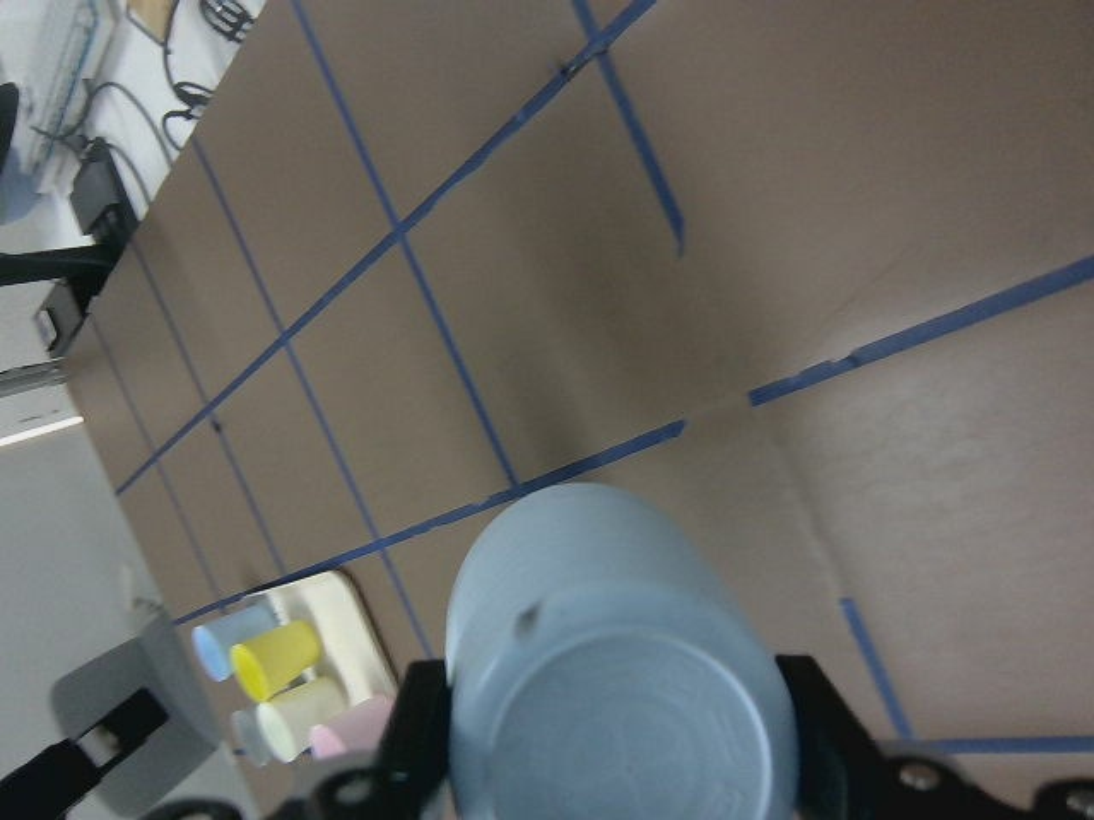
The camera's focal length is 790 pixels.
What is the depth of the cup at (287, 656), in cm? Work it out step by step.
Physical span: about 10.7 cm
Edges: (236, 678), (319, 643)
Apparent span = sqrt((319 - 236)^2 + (678 - 643)^2) = 90 px
Depth = focal length * physical span / apparent span = 790 * 10.7 / 90 = 93.9 cm
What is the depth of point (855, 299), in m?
0.435
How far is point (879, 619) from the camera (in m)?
0.484
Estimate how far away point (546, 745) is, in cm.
13.3
